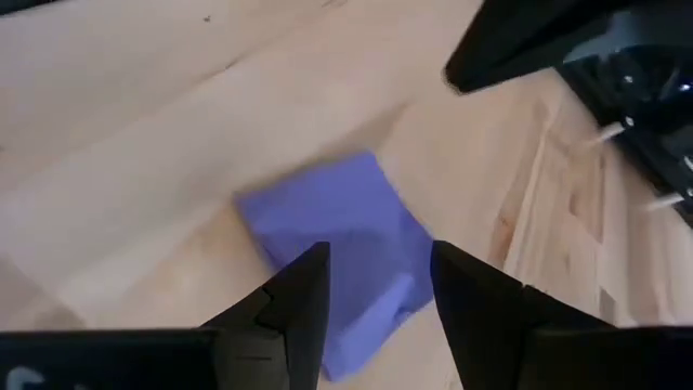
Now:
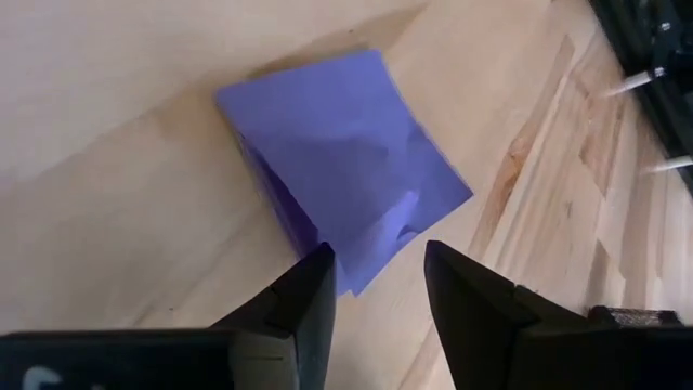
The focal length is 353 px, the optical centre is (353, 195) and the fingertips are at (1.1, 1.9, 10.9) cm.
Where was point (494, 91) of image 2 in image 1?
[476, 168]
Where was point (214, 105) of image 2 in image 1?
[237, 212]
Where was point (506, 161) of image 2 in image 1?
[498, 226]
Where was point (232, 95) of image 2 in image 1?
[251, 201]
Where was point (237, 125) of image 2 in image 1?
[254, 226]
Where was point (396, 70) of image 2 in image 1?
[388, 166]
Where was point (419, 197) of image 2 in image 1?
[412, 278]
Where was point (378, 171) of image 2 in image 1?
[374, 258]
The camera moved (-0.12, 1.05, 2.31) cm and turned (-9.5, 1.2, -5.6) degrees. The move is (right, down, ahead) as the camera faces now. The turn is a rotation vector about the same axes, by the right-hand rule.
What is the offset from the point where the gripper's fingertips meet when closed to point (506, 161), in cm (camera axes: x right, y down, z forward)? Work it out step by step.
Same point in image 1: (498, 226)
Lens distortion: small
With the camera's turn undone = (498, 226) rotated by (9.5, -1.2, 5.6) degrees = (488, 181)
Shift in y = 181 - 161 = 20 px
Pixels from centre = 181 - 195 = -14 px
Depth = (focal length * move down - pixels from centre * move ahead) / shift = (353 * 1.05 - (-14) * 2.31) / 20 = (370.65 - (-32.34)) / 20 = 402.99 / 20 = 20.1 cm
Right of the camera = (x - centre x) * depth / focal length = (506 - 353) * 20.1 / 353 = 8.7 cm
Down from the camera = (y - centre y) * depth / focal length = (161 - 195) * 20.1 / 353 = -1.9 cm
Offset = (right, down, depth) - fingertips = (8.7, -1.9, 20.1) - (1.1, 1.9, 10.9) = (7.6, -3.8, 9.2) cm
Would the fingertips close on that exact spot? no
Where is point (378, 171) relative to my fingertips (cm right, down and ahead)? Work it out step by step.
Same point in image 1: (374, 258)
Lens distortion: small
With the camera's turn undone = (374, 258) rotated by (9.5, -1.2, 5.6) degrees = (363, 200)
Shift in y = 200 - 171 = 29 px
Pixels from centre = 200 - 195 = 5 px
Depth = (focal length * move down - pixels from centre * move ahead) / shift = (353 * 1.05 - 5 * 2.31) / 29 = (370.65 - 11.55) / 29 = 359.1 / 29 = 12.4 cm
Right of the camera = (x - centre x) * depth / focal length = (378 - 353) * 12.4 / 353 = 0.9 cm
Down from the camera = (y - centre y) * depth / focal length = (171 - 195) * 12.4 / 353 = -0.8 cm
Offset = (right, down, depth) - fingertips = (0.9, -0.8, 12.4) - (1.1, 1.9, 10.9) = (-0.2, -2.7, 1.5) cm
Would the fingertips close on that exact spot? no
